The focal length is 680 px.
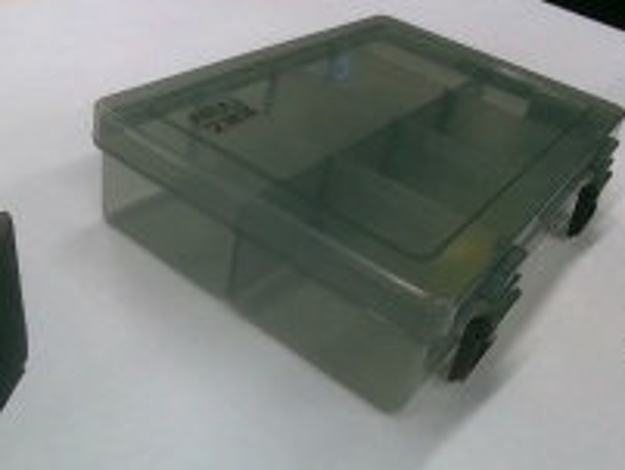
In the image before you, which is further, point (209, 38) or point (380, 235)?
point (209, 38)

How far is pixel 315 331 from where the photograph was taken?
0.659 ft

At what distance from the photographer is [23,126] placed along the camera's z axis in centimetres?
28.6

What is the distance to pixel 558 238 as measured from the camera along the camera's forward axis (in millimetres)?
299

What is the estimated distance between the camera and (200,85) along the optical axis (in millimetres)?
250

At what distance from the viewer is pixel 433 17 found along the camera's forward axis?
0.542 m

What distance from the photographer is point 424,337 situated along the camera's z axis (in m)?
0.176

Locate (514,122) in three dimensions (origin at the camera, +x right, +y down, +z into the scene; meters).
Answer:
(0.083, -0.047, 0.285)

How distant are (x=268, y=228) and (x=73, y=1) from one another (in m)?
0.302

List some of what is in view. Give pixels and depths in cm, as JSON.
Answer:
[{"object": "box", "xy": [365, 185], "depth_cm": 21.6}]

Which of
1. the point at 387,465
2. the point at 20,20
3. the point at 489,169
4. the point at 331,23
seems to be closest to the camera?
the point at 387,465

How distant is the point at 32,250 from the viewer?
0.223m

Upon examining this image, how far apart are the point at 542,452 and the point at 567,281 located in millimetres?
93

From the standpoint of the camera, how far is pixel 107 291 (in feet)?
0.705

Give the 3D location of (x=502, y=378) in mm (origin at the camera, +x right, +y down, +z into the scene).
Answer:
(60, 45, 222)

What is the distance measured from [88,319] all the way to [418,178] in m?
0.115

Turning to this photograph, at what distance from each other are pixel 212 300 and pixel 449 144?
0.105 meters

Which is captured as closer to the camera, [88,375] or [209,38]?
[88,375]
